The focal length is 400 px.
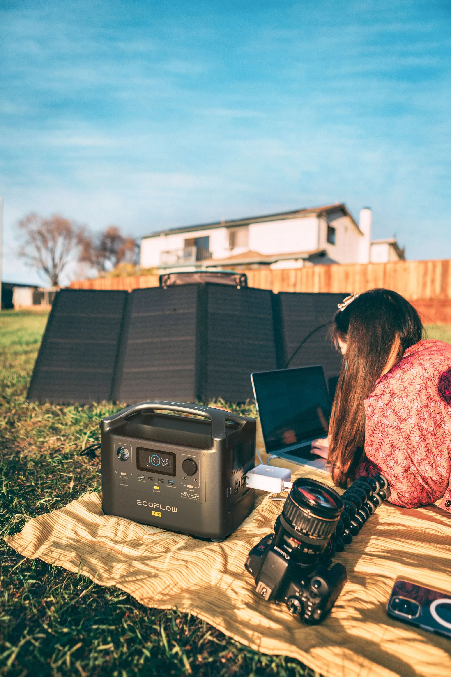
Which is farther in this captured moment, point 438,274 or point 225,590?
point 438,274

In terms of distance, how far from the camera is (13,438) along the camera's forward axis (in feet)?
10.3

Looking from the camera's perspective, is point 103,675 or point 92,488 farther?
point 92,488

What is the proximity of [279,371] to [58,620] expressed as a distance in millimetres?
1808

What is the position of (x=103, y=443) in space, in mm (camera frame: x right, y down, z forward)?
(-530, 455, 1744)

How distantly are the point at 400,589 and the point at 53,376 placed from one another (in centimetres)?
377

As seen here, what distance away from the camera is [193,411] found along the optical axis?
161 cm

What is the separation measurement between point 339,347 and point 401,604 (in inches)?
50.3

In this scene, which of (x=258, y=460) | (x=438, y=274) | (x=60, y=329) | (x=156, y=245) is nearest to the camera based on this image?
(x=258, y=460)

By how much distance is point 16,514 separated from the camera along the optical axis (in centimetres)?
195

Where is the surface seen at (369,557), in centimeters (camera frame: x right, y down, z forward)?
(58, 88, 162)

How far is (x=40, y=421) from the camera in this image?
355cm

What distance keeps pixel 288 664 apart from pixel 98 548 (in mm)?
909

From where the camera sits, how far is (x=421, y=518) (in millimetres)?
1938

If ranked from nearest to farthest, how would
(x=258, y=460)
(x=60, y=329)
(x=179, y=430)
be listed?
(x=179, y=430), (x=258, y=460), (x=60, y=329)

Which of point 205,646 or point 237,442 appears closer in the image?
point 205,646

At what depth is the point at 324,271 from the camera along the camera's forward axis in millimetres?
12883

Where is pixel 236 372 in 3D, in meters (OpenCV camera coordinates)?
(0.12, 0.35, 4.15)

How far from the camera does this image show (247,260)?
79.5 feet

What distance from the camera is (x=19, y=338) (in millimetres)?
10750

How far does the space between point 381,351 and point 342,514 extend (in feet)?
2.70

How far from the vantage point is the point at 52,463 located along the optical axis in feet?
8.64

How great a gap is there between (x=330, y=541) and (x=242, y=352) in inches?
113
